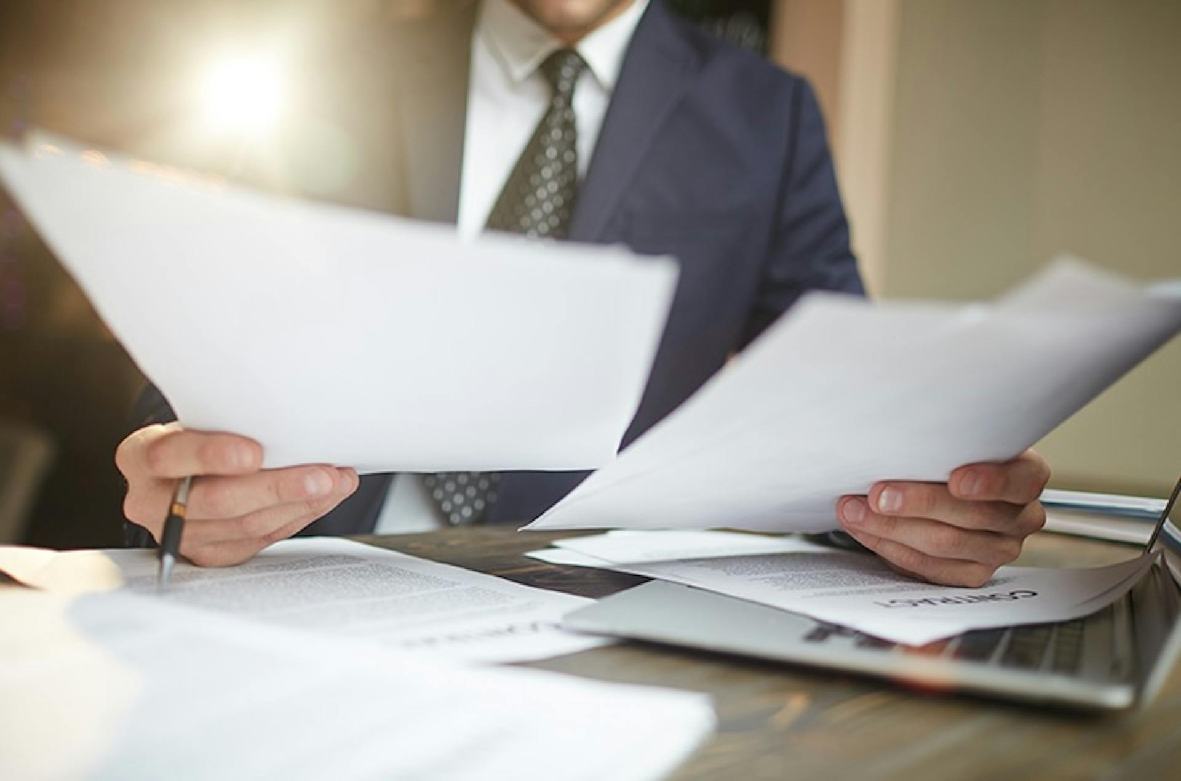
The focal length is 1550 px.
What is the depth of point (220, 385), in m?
0.674
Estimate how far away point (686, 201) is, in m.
1.373
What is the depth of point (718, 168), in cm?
139.4
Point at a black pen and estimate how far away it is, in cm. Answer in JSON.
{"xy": [173, 532], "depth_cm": 71.4}
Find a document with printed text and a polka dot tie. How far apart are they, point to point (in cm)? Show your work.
Document with printed text: pixel (853, 584), depth ≈ 77.5 cm
Polka dot tie: pixel (532, 219), depth ≈ 131.4 cm
Offset in the image plane ≈ 30.1 cm
Depth offset = 131.4 - 77.5 = 53.9 cm
Straight-line distance = √(offset in the image plane² + depth offset²) = √(30.1² + 53.9²) = 61.7 cm
